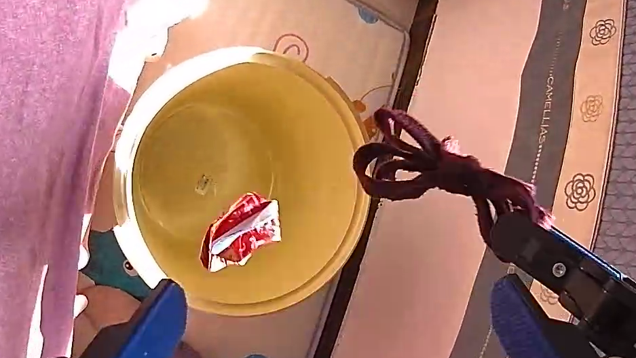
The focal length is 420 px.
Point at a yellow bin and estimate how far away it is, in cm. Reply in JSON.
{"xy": [233, 122], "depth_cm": 66.9}
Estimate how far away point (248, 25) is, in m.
0.70
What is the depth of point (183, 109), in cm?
63.1
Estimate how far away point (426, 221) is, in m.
0.62
